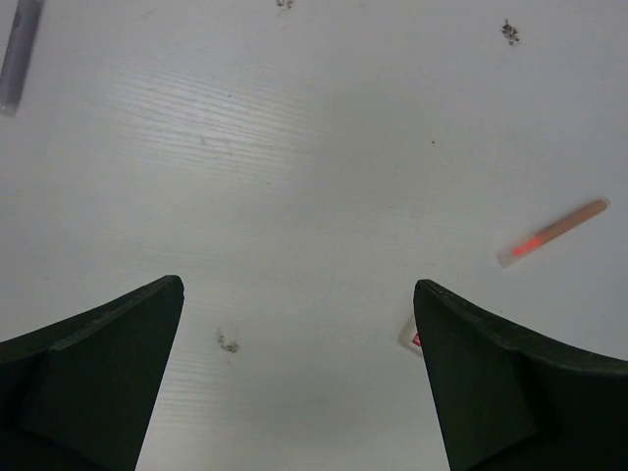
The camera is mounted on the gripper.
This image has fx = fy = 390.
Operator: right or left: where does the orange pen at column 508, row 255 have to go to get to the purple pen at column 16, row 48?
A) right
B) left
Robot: B) left
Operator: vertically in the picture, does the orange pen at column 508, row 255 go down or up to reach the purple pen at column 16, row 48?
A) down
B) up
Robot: B) up
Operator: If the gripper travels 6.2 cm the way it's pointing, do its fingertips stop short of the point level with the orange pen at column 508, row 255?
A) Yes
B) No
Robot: A) Yes
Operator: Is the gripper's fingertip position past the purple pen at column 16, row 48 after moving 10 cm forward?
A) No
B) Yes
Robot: A) No
